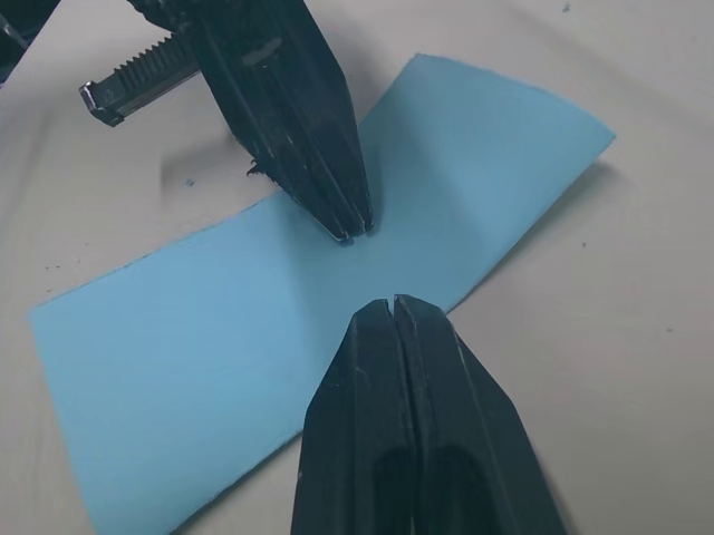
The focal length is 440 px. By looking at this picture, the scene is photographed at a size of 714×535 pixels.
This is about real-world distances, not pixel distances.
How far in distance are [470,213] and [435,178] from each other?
0.60 inches

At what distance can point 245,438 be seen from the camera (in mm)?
91

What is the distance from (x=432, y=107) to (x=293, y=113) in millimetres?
48

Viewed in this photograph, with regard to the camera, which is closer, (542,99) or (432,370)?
(432,370)

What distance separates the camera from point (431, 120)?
132mm

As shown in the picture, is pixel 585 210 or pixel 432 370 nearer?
pixel 432 370

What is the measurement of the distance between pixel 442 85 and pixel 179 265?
99 millimetres

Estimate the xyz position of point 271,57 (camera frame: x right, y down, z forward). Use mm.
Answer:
(-22, -54, 113)

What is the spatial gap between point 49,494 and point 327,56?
12.2cm

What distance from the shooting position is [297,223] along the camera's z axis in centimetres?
12.7

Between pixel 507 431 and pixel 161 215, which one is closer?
pixel 507 431

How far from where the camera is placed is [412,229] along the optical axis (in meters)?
0.117

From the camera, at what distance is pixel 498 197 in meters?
0.113

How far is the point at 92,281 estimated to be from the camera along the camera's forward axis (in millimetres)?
131

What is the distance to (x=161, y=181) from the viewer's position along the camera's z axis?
159 mm

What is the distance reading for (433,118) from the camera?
132 millimetres

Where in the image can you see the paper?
(201, 336)

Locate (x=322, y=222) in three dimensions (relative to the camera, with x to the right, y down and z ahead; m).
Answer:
(-0.009, -0.011, 0.114)
